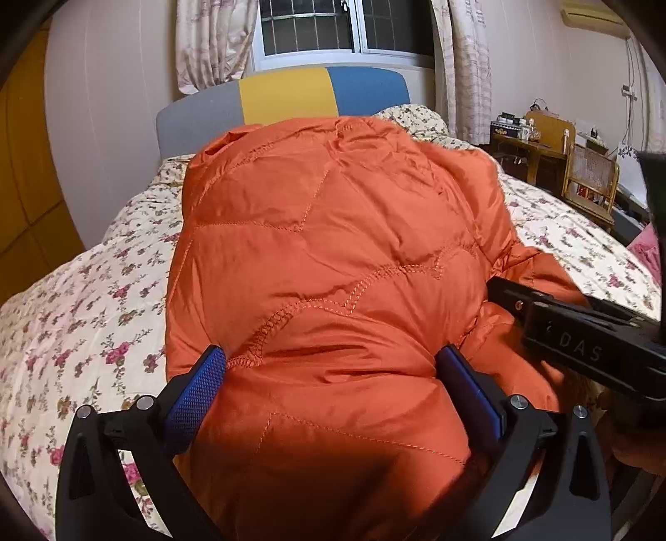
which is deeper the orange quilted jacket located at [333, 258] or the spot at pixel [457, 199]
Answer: The spot at pixel [457, 199] is further away.
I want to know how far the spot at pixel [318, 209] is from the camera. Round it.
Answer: Its depth is about 12 cm.
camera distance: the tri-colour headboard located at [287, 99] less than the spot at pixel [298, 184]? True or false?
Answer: False
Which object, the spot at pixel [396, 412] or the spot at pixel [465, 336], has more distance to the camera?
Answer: It would be the spot at pixel [465, 336].
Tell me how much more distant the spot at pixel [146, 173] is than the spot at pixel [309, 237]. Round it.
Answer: It's 95 cm farther away.
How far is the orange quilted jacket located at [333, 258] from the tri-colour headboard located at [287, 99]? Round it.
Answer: Roughly 103 cm.
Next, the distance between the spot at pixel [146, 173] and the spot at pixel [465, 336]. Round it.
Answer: Roughly 158 cm.
